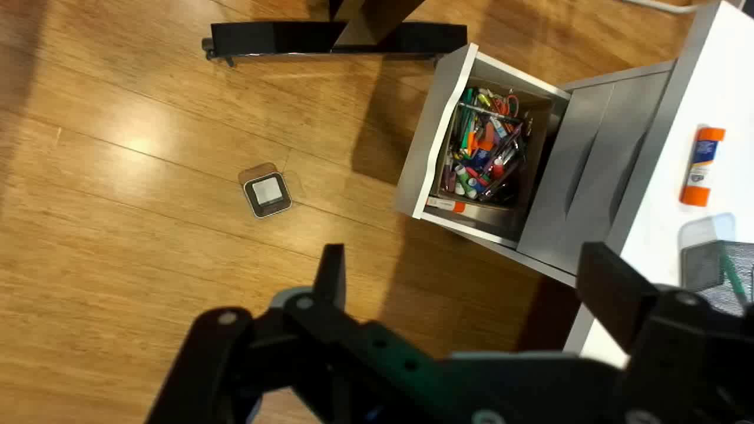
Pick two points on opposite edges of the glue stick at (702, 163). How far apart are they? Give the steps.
Real span ≈ 11.0 cm
Edges: (691, 205), (712, 126)
Apparent span = √((712 − 691)² + (205 − 126)²) = 82 px
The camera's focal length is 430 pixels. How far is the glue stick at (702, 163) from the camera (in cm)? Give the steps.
Distance = focal length × real span ÷ apparent span = 430 × 11.0 ÷ 82 = 57.7 cm
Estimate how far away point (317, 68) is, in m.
1.190
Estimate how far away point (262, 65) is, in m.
1.156
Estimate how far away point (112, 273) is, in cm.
113.7
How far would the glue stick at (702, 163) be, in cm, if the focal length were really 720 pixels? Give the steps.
Distance = focal length × real span ÷ apparent span = 720 × 11.0 ÷ 82 = 96.6 cm
